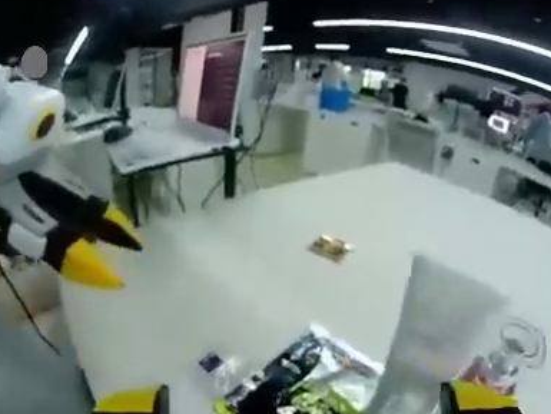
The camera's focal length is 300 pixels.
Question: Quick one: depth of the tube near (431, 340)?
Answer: About 145 millimetres.

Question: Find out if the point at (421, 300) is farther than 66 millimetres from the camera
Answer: Yes.

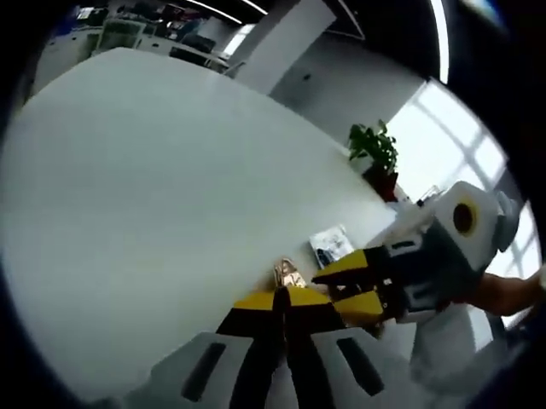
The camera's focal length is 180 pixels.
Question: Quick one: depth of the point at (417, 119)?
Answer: About 1718 millimetres.

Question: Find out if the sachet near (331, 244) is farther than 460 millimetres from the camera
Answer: No.

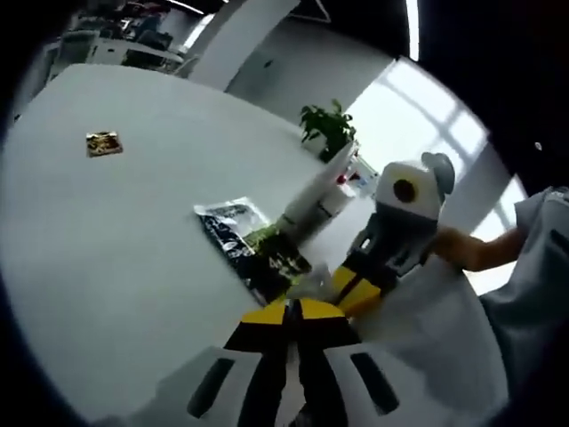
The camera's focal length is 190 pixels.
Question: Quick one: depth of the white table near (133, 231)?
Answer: About 146 millimetres.

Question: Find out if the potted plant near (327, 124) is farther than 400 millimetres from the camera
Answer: Yes.

